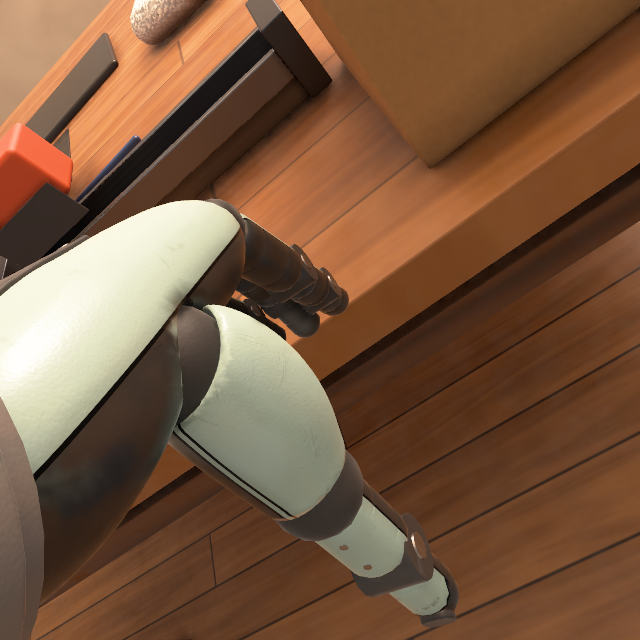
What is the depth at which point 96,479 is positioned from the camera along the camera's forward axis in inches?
2.51

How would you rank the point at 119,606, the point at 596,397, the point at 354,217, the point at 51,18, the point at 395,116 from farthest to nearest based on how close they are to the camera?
the point at 51,18, the point at 119,606, the point at 596,397, the point at 354,217, the point at 395,116

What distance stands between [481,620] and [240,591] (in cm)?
56.1

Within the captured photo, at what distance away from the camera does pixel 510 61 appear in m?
0.29

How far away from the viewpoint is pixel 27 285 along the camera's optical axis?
0.08 metres

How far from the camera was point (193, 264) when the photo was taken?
100 mm

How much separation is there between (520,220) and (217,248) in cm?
25.0

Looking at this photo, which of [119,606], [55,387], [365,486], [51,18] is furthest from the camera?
[51,18]

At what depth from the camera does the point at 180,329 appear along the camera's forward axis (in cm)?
8.7

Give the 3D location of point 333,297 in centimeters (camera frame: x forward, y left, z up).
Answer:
(20.1, -0.5, 0.9)

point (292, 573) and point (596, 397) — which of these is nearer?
point (596, 397)

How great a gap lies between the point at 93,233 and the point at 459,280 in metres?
0.37

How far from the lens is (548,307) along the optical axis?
1.03 meters

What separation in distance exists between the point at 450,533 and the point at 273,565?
428 mm

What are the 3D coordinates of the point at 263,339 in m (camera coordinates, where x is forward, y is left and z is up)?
(0.095, 0.011, -0.004)

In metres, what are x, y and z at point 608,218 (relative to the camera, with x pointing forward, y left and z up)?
(0.406, -0.233, 0.082)

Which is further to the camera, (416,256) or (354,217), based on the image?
(354,217)

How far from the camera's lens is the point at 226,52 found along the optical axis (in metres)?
0.65

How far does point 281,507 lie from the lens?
103 millimetres

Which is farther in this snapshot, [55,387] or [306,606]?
[306,606]

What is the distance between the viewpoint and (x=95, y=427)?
64 millimetres

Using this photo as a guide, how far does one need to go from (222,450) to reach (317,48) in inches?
19.96

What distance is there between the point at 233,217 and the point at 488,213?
20.9 cm
